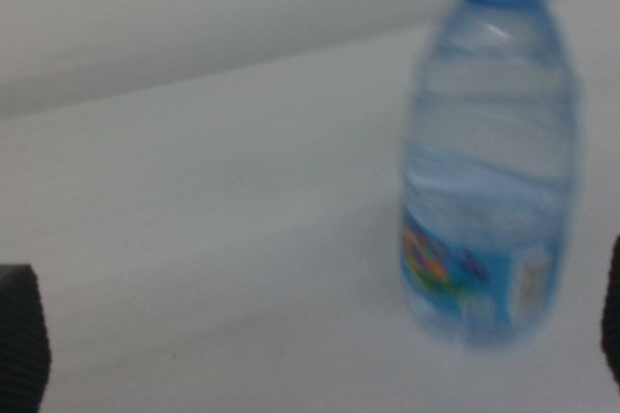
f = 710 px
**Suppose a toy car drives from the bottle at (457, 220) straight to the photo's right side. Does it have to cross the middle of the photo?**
No.

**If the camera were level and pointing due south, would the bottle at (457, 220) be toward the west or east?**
West.

